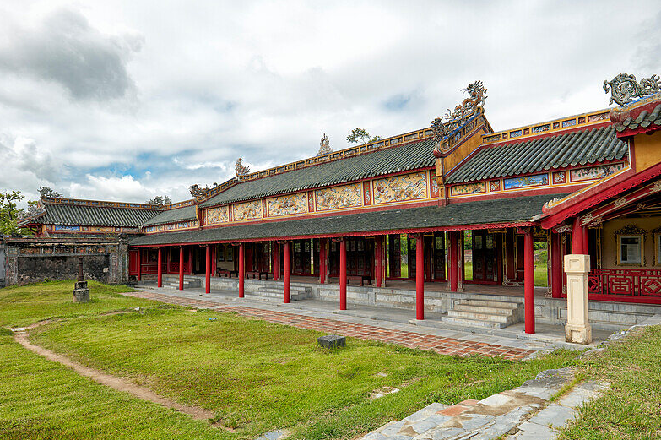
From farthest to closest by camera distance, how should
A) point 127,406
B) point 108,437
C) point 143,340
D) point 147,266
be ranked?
point 147,266, point 143,340, point 127,406, point 108,437

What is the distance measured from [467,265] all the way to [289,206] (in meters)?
13.6

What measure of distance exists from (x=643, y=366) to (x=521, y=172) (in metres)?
9.07

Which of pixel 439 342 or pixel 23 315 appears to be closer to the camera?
pixel 439 342

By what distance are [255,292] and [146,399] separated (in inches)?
578

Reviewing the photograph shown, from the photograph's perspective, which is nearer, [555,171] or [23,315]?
[555,171]

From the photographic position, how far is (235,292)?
23.2 meters

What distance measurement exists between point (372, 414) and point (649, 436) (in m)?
3.13

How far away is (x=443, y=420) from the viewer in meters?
4.08

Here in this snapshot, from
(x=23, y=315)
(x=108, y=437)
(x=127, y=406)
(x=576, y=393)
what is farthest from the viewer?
(x=23, y=315)

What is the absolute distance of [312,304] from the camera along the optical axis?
17253mm

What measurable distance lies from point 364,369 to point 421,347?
2.27 metres

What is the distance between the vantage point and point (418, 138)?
19.4 metres

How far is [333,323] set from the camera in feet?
42.0

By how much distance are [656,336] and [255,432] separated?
21.8ft

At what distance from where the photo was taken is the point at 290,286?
19618mm

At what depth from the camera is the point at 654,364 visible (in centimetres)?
479

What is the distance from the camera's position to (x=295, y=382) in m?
7.04

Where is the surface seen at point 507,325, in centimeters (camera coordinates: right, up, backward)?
(504, -299, -1076)

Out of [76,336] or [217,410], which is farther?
[76,336]

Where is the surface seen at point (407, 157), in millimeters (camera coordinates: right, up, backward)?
(3456, 2721, -17590)

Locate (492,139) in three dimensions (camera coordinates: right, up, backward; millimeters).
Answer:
(6927, 3383, -16602)

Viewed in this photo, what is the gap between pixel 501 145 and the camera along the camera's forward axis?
53.1ft
